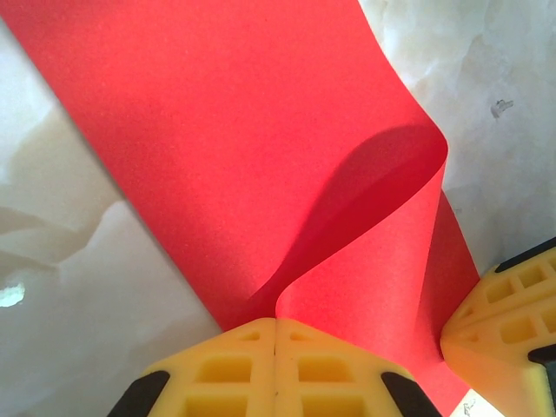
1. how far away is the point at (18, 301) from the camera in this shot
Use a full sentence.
In this image, the depth of the point at (18, 301) is roughly 78mm.
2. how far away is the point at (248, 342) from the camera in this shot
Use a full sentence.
In this image, the depth of the point at (248, 342) is roughly 76mm.
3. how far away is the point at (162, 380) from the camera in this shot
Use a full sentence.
In this image, the depth of the point at (162, 380) is roughly 60mm.
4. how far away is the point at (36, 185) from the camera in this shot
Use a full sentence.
In this image, the depth of the point at (36, 185) is roughly 78mm.
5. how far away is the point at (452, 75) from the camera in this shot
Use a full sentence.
In this image, the depth of the point at (452, 75) is roughly 131mm.
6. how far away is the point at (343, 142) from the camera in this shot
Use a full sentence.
In this image, the depth of the point at (343, 142) is roughly 110mm.
